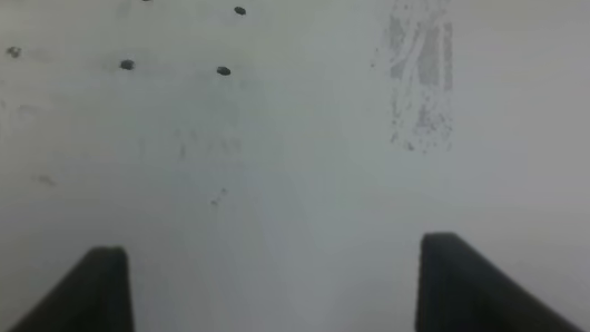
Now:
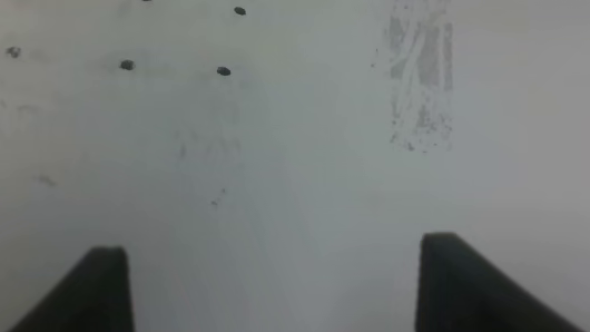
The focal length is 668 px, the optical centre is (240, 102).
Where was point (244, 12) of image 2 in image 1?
[244, 12]
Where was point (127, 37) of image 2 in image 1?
[127, 37]
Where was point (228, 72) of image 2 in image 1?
[228, 72]
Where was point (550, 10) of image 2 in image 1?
[551, 10]
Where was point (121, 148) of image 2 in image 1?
[121, 148]
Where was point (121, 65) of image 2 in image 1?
[121, 64]
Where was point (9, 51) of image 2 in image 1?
[9, 51]
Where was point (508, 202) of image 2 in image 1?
[507, 202]
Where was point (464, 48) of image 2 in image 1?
[464, 48]
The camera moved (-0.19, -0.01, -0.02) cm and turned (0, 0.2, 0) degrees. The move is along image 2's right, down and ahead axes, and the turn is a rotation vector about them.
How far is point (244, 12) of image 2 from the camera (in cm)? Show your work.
Same point in image 1: (244, 12)
Lens distortion: small
Corrected for the turn = (244, 12) rotated by (0, -0.2, 0) degrees = (242, 12)
Parallax in x = 242 − 244 = -2 px, too small to triangulate
Depth ≈ 52.7 cm
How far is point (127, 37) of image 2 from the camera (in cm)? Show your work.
Same point in image 1: (127, 37)
Lens distortion: small
Corrected for the turn = (127, 37) rotated by (0, -0.2, 0) degrees = (125, 37)
Parallax in x = 125 − 127 = -2 px, too small to triangulate
Depth ≈ 51.4 cm
